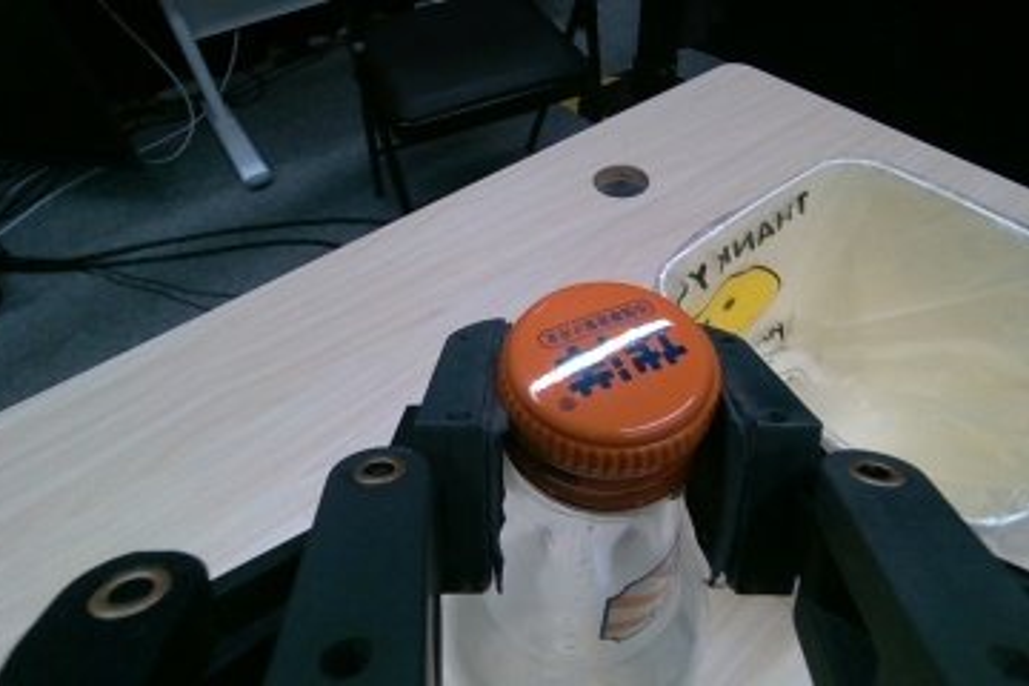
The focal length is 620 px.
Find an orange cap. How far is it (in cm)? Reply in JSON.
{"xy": [610, 370], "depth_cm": 8.4}
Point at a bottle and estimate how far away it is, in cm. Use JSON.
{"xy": [587, 621], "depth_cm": 9.6}
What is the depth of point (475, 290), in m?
0.474
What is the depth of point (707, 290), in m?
0.305
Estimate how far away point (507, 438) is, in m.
0.086
